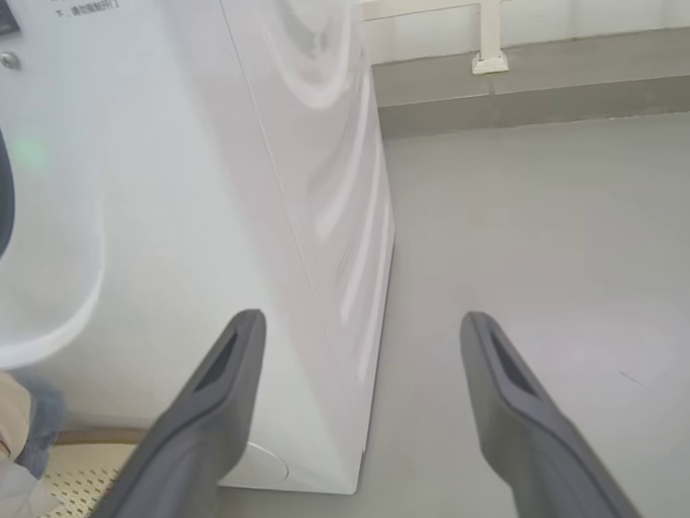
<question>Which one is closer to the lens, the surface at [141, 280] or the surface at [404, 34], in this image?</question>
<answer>the surface at [141, 280]</answer>
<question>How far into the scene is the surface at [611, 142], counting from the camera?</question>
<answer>36.9 inches</answer>
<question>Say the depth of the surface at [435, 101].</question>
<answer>41.5 inches</answer>
